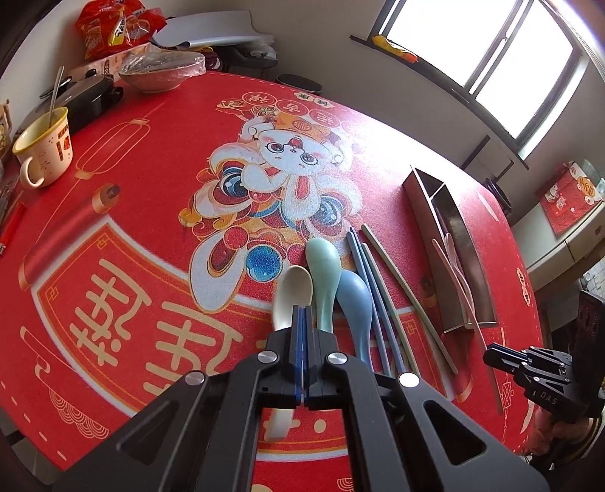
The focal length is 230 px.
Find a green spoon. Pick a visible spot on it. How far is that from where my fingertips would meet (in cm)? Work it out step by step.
Where the fingertips would meet: at (300, 312), depth ≈ 13.1 cm
Green spoon: at (321, 265), depth ≈ 21.6 cm
Forward = object depth - fingertip depth = 21.6 - 13.1 = 8.5 cm
Right of the fingertips ≈ 2.0 cm
Down from the fingertips ≈ -2.2 cm
Total distance = √(forward² + right² + down²) = √(8.5² + 2.0² + (-2.2)²) = 9.0 cm
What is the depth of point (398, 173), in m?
0.400
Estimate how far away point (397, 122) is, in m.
1.124
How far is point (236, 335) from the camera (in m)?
0.176
